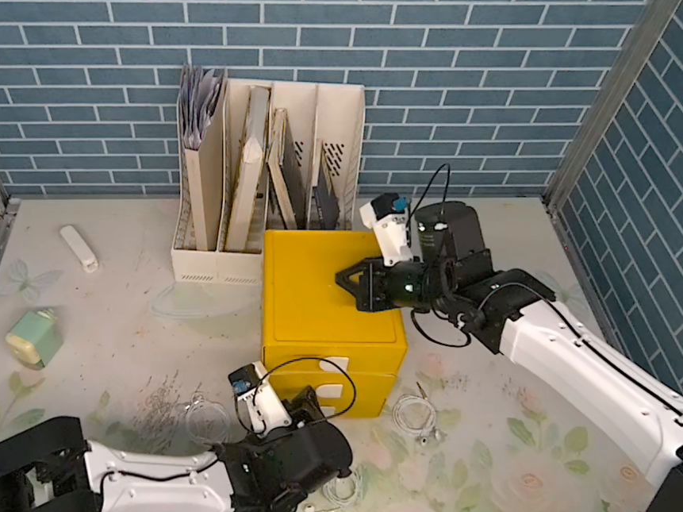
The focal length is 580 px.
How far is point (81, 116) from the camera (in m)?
1.11
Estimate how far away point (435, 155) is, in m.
1.19
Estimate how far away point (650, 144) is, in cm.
98.7
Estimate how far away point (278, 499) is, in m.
0.63
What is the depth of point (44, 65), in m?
1.03
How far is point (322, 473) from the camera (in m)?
0.63
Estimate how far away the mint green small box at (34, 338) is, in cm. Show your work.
Opposite edges: (30, 308), (39, 367)
Actual size ≈ 9.7 cm
Apparent size = √((39 - 30)² + (367 - 308)²) = 60 px
Depth = focal length × actual size / apparent size = 580 × 9.7 / 60 = 93.8 cm
